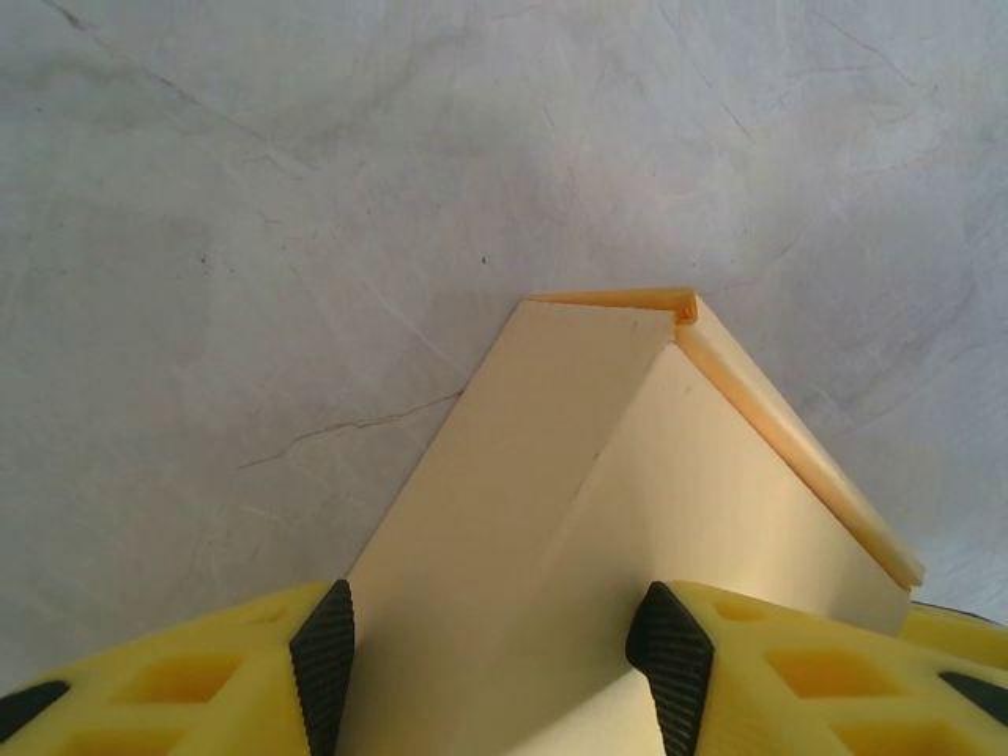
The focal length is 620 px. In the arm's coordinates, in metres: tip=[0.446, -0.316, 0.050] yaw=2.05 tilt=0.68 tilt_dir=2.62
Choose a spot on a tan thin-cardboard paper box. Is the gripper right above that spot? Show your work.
Tan thin-cardboard paper box: pixel (618, 452)
Spot straight below the gripper: (500, 614)
Gap right in the picture ≈ 0.008 m
Gap up in the picture ≈ 0.026 m
Picture right, in the arm's axes = (cos(yaw), sin(yaw)) = (cos(2.05), sin(2.05)) = (-0.461, 0.887)
Picture up, in the arm's axes = (-sin(yaw), cos(yaw)) = (-0.887, -0.461)
Move = gap right × picture right + gap up × picture up = 0.008 × (-0.461, 0.887) + 0.026 × (-0.887, -0.461) = (-0.027, -0.005) m
Goal = tip + move = (0.446, -0.316) + (-0.027, -0.005) = (0.419, -0.321) m
Distance to move = √((-0.027)² + (-0.005)²) = 0.027 m
Lined up (within 0.02 m)? 0.027 ≥ 0.02, so no
